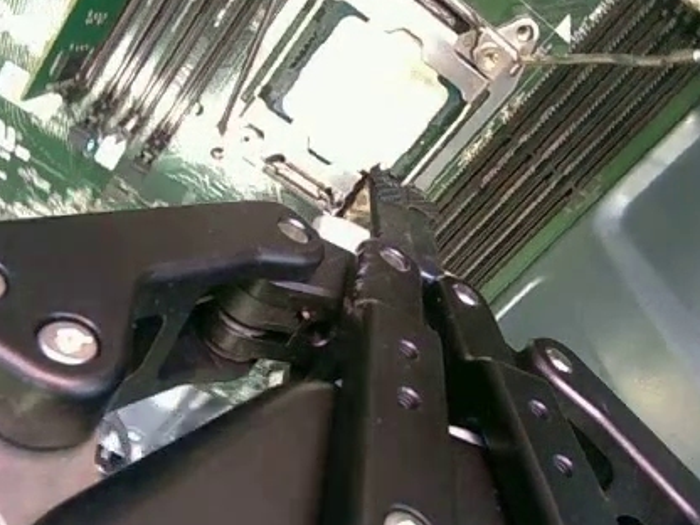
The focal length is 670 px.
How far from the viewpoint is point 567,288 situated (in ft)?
0.764

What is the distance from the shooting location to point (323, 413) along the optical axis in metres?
0.083

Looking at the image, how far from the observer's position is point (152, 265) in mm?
86

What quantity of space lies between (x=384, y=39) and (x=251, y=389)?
156 mm

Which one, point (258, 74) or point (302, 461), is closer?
point (302, 461)

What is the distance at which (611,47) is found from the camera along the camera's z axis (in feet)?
0.702

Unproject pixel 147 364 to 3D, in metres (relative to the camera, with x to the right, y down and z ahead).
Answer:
(-0.029, 0.014, 0.095)

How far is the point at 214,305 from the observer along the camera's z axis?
107 mm

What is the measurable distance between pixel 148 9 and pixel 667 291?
0.585 ft

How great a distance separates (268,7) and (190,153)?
0.058m

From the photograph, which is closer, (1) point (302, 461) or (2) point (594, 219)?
(1) point (302, 461)

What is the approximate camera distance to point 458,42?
21.2 centimetres

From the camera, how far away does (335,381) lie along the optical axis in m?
0.091

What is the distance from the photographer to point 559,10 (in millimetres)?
209

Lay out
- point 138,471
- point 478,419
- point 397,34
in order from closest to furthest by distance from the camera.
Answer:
point 138,471
point 478,419
point 397,34

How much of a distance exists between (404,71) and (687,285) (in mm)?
106

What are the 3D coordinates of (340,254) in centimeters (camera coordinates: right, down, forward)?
(-0.2, -0.1, 12.5)

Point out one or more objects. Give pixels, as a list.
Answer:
- thin wire lever [630, 58]
